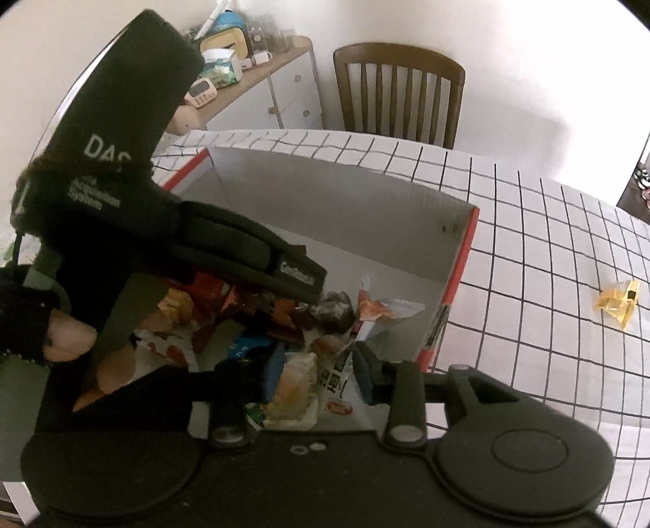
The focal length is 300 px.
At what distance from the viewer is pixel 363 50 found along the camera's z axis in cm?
74.9

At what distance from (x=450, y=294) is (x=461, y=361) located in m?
0.11

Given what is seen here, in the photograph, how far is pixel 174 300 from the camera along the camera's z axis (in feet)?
0.67

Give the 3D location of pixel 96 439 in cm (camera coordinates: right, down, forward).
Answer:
(-4.8, 3.5, 4.5)

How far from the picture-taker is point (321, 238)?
0.31 metres

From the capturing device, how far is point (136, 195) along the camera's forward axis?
0.250 feet

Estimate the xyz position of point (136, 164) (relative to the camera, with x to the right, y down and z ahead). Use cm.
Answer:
(-5.6, -3.4, 7.5)

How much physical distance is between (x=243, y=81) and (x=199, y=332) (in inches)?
26.70

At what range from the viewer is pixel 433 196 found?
0.20 metres

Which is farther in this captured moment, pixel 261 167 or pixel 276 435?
pixel 261 167

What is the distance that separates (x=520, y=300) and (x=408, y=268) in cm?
12.0

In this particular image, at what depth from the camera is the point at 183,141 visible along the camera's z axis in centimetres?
52.0

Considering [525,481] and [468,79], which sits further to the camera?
[468,79]

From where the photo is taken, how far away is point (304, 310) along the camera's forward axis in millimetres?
253

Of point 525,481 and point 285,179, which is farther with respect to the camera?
point 285,179

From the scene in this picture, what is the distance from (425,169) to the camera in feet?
1.21

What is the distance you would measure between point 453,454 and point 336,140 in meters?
0.45

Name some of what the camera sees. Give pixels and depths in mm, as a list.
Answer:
- pale wrapped snack (295, 386): 198 mm
